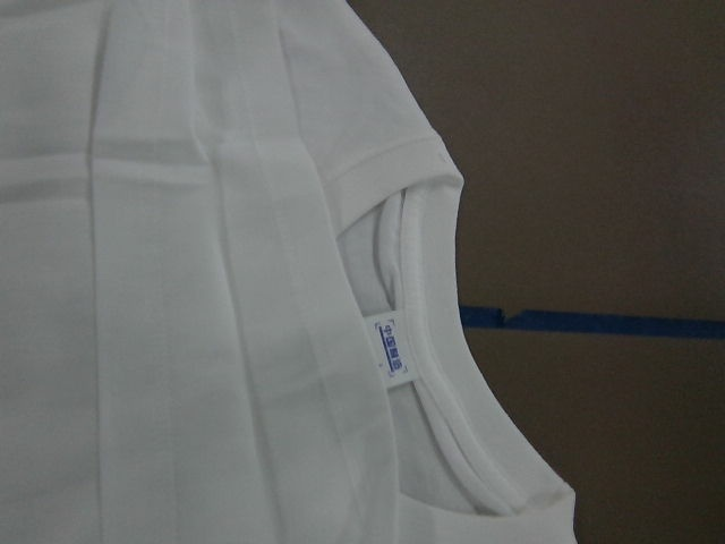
[request] Give the depth of the point at (33, 490) relative to the camera. I need it in mm. Leave out the unit.
[reply] 170
[request] Give the depth of the point at (51, 51) relative to the camera. I need it in mm. Leave out the unit.
[reply] 212
[request] Give the depth of the point at (475, 447) relative to the camera. I need it in mm. Leave out the unit.
[reply] 219
[request] Give the depth of the point at (668, 126) relative to the camera. I need it in mm. Leave out the unit.
[reply] 309
[request] Give the depth of the point at (148, 409) relative to the camera. I need it in mm. Leave out the unit.
[reply] 185
